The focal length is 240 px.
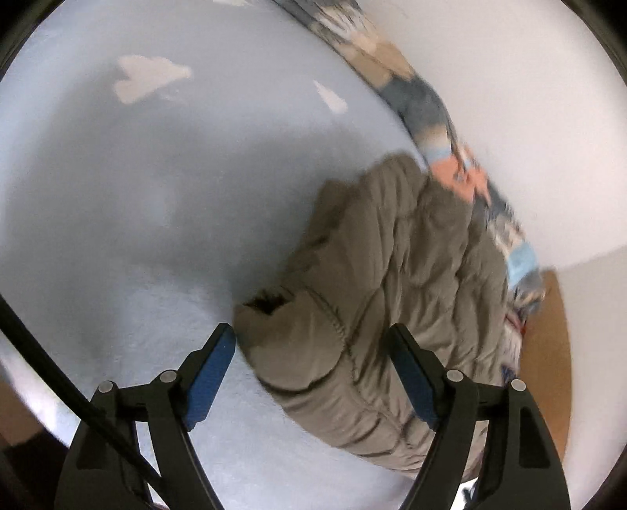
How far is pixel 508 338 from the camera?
27.91 inches

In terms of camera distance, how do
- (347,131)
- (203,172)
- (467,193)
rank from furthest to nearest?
(467,193) > (347,131) > (203,172)

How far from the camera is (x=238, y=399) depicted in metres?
0.151

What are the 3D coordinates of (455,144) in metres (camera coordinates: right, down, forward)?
(0.425, -0.352, 0.564)

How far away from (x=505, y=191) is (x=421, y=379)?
4.224ft

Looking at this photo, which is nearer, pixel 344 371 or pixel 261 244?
pixel 344 371

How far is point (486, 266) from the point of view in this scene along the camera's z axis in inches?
9.31

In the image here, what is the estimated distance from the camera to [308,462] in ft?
0.549

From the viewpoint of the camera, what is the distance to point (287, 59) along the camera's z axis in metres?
0.308

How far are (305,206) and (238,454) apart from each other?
236mm

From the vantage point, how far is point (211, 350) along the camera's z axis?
0.085m

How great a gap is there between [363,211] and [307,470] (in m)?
0.233

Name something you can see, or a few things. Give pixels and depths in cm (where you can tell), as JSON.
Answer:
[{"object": "pale blue bed sheet", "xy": [164, 204], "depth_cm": 15.1}, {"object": "patchwork blanket", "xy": [426, 102], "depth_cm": 49.8}, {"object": "white wall", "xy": [509, 79]}, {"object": "khaki quilted jacket", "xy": [396, 274], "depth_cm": 16.5}, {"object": "black cable", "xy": [58, 376]}]

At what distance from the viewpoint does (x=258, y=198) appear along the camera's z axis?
0.207 metres

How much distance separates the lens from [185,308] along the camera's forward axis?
146mm

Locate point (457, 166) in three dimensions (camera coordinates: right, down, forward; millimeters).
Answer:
(428, -285, 579)

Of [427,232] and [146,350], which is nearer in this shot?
[146,350]

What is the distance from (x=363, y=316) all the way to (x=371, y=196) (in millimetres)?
96
